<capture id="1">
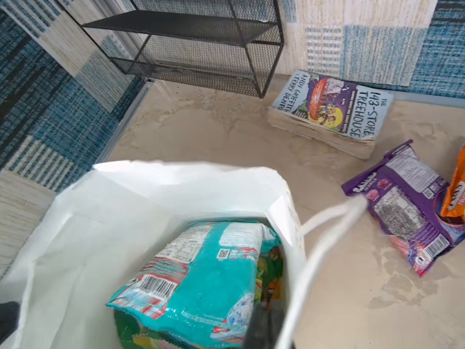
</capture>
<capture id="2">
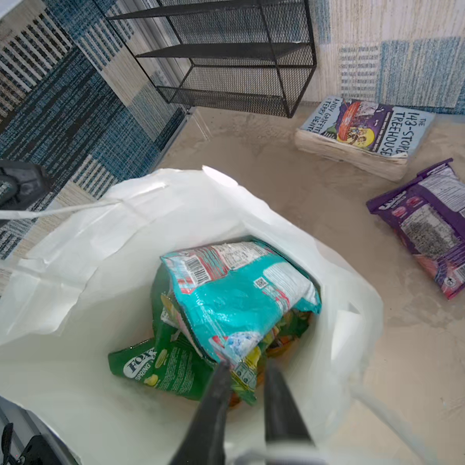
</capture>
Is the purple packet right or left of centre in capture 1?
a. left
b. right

b.

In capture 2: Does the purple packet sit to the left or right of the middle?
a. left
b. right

b.

